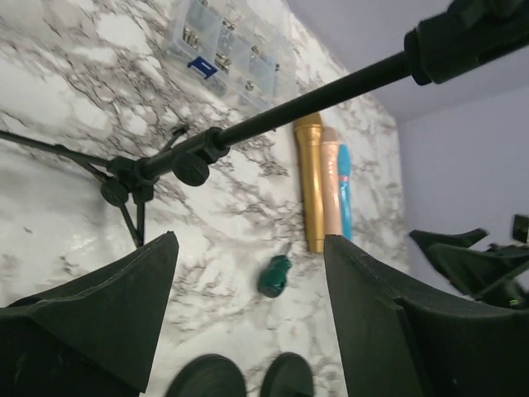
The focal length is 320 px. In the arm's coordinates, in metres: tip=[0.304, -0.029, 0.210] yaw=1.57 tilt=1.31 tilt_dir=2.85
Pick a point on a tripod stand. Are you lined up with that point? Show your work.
Tripod stand: at (478, 31)
Spot straight below the gripper: (93, 270)
Error right in the picture ≈ 0.002 m
Error up in the picture ≈ 0.056 m
Picture right, in the arm's axes = (cos(yaw), sin(yaw)) = (cos(1.57), sin(1.57)) = (0.001, 1.000)
Picture up, in the arm's axes = (-sin(yaw), cos(yaw)) = (-1.000, 0.001)
Move = error right × picture right + error up × picture up = 0.002 × (0.001, 1.000) + 0.056 × (-1.000, 0.001) = (-0.056, 0.002) m
Target = tip + move = (0.304, -0.029) + (-0.056, 0.002) = (0.248, -0.027) m
Length of the move = √((-0.056)² + 0.002²) = 0.056 m
Lined up (within 0.02 m)? 0.056 ≥ 0.02, so no
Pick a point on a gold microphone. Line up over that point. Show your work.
Gold microphone: at (309, 126)
Spot straight below the gripper: (93, 270)
Error right in the picture ≈ 0.281 m
Error up in the picture ≈ 0.246 m
Picture right, in the arm's axes = (cos(yaw), sin(yaw)) = (cos(1.57), sin(1.57)) = (0.001, 1.000)
Picture up, in the arm's axes = (-sin(yaw), cos(yaw)) = (-1.000, 0.001)
Move = error right × picture right + error up × picture up = 0.281 × (0.001, 1.000) + 0.246 × (-1.000, 0.001) = (-0.246, 0.281) m
Target = tip + move = (0.304, -0.029) + (-0.246, 0.281) = (0.058, 0.252) m
Length of the move = √((-0.246)² + 0.281²) = 0.373 m
Lined up before moving (within 0.02 m)? 0.373 ≥ 0.02, so no
